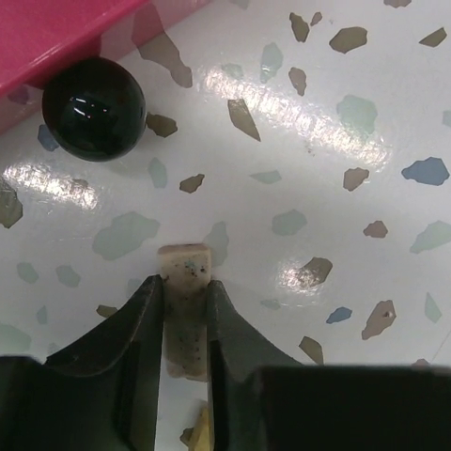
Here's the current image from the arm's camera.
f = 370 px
the black knob grip opening - 2.9cm
the black knob camera range - 10.0cm
the small beige speckled block seen at (185, 263) to the black knob seen at (93, 102) straight line - 6.7cm
